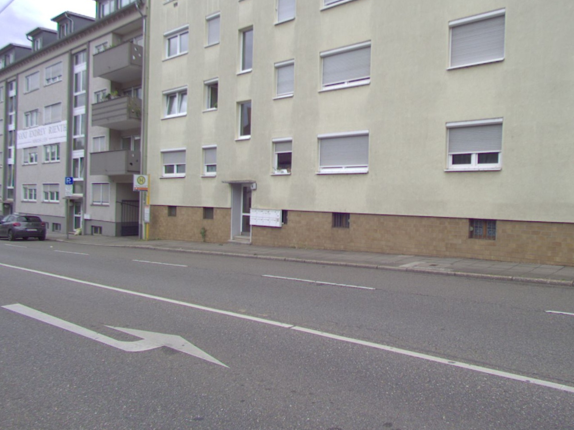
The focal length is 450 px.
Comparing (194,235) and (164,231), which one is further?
(164,231)

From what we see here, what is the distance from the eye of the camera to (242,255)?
51.6ft

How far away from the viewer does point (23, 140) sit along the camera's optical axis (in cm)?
3687

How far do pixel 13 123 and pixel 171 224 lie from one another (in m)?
25.6

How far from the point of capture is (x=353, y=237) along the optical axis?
15.1 metres

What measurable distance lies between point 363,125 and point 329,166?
1.98m

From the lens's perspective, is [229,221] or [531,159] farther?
[229,221]

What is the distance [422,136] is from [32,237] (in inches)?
889

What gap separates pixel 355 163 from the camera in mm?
15149

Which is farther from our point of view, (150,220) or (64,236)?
(64,236)

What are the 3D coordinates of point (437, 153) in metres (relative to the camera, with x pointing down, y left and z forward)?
(-1.78, -4.46, 12.95)

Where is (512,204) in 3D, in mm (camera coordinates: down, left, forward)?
(-271, -6012, 11517)

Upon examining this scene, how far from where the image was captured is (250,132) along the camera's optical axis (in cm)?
1851

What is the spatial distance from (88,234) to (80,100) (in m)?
8.78

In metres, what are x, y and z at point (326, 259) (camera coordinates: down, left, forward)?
(1.33, -1.22, 13.63)

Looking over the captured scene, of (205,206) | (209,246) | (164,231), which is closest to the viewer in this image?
(209,246)

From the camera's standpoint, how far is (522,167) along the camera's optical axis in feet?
37.2

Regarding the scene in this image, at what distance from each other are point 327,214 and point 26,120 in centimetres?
3132

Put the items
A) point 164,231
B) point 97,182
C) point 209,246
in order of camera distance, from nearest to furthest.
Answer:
point 209,246 → point 164,231 → point 97,182

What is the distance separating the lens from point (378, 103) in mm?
14336

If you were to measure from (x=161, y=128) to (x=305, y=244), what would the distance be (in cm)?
1100

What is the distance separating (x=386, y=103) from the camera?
1410 centimetres

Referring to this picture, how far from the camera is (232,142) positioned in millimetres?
19430
